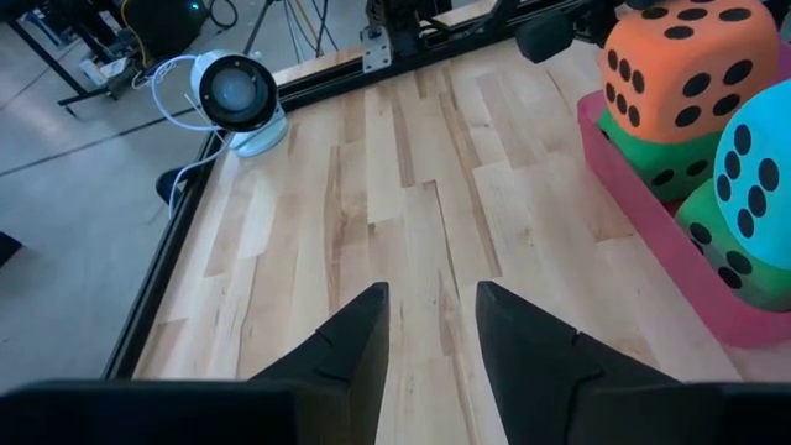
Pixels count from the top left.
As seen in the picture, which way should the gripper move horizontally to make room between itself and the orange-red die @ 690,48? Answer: Left.
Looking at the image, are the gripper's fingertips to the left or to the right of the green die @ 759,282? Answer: Left.
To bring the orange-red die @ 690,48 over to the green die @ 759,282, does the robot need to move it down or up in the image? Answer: Down.
